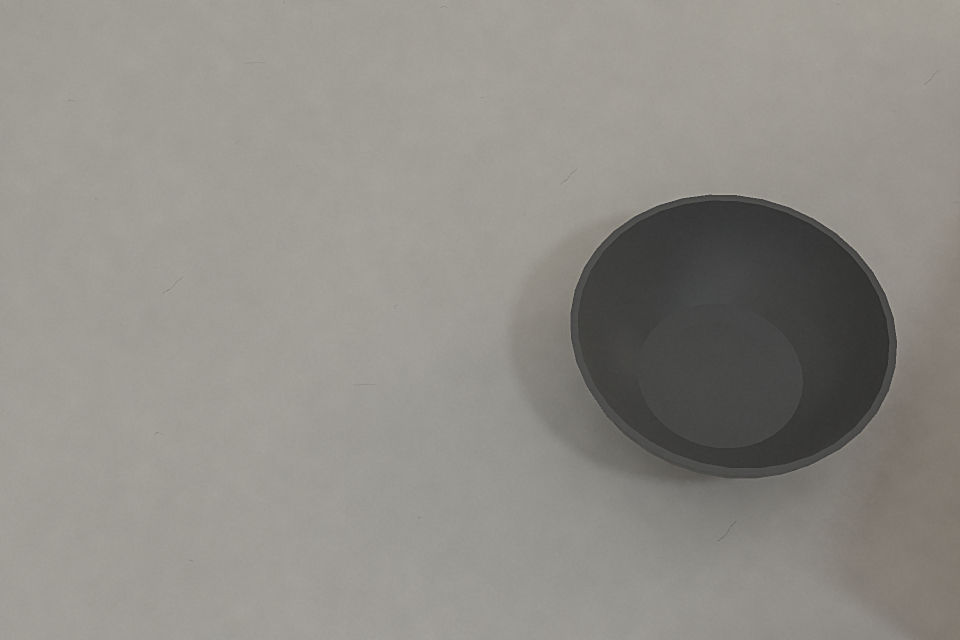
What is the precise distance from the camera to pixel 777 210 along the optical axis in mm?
665

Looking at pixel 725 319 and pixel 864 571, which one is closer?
pixel 864 571

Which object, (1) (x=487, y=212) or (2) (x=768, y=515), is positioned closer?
(2) (x=768, y=515)

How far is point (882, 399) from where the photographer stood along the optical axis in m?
0.62

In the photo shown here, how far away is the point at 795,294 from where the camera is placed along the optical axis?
677 mm

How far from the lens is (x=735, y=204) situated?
0.67 metres

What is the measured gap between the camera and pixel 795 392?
66.5 centimetres

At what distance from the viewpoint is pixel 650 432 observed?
0.65 meters

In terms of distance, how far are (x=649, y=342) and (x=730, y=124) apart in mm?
127

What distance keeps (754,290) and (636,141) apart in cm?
9.8

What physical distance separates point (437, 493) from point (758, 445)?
131 mm

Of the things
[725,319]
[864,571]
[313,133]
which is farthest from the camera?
[313,133]

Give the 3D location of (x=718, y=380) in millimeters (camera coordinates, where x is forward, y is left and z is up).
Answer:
(668, -99, -25)

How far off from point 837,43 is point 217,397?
339 millimetres

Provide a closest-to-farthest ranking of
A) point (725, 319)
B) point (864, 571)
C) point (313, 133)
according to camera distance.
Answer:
point (864, 571) < point (725, 319) < point (313, 133)

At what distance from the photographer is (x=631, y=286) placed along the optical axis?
0.67 metres

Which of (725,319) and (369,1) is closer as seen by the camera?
(725,319)

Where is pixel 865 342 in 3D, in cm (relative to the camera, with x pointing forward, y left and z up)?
(64.9, -15.6, -0.9)

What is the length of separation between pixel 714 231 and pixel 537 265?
0.08 meters

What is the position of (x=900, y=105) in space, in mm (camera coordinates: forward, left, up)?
(748, -196, 100)

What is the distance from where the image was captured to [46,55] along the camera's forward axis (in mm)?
760

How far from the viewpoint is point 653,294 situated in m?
0.68

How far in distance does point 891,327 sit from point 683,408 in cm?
8.9
